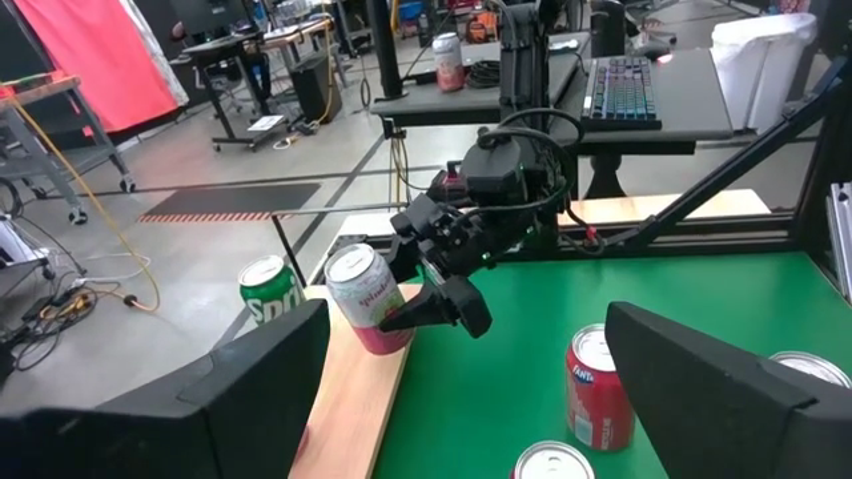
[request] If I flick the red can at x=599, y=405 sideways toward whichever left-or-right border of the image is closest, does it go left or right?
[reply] right
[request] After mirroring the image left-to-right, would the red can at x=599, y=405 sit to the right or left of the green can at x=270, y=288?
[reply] left
